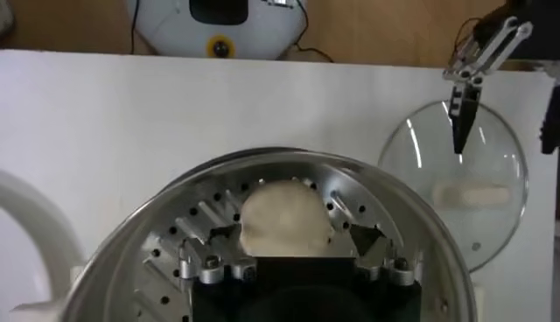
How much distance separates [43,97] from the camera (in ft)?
1.11

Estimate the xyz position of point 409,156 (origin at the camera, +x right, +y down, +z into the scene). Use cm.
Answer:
(19.7, -0.9, 44.7)

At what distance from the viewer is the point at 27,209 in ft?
1.12

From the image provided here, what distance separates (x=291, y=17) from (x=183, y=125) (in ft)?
2.20

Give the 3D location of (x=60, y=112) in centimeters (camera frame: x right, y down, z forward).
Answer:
(-26.9, -6.0, 34.3)

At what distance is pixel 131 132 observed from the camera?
0.36 metres

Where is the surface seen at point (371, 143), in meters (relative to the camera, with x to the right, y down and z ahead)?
(0.134, -0.029, 0.435)

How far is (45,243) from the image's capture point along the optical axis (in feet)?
1.12

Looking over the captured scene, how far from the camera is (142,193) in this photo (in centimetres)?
36.7

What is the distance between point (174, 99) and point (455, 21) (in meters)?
1.29

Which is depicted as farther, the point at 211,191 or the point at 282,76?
the point at 282,76

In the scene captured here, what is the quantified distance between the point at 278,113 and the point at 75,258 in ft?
1.05

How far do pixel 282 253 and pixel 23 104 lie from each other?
13.96 inches

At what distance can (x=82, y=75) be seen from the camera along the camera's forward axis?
34.6cm

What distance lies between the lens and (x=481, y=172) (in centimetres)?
47.5

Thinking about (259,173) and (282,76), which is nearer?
(259,173)

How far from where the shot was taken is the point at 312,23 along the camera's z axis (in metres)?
1.05

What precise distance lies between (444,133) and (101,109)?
49.5cm

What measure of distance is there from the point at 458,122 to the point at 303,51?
0.87 metres

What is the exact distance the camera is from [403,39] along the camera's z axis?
1140 millimetres

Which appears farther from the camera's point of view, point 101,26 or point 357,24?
point 357,24

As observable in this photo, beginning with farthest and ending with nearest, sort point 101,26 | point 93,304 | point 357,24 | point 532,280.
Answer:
point 357,24 > point 101,26 > point 532,280 > point 93,304

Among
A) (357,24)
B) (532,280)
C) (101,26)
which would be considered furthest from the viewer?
(357,24)
